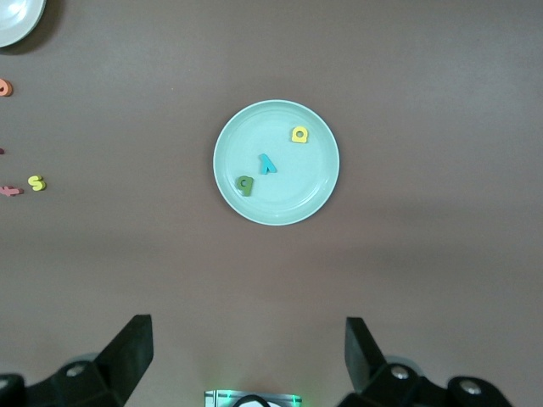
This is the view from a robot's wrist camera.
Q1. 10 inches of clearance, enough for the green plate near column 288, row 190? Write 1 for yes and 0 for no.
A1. 1

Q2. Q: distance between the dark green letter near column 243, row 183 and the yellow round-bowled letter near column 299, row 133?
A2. 4.8 inches

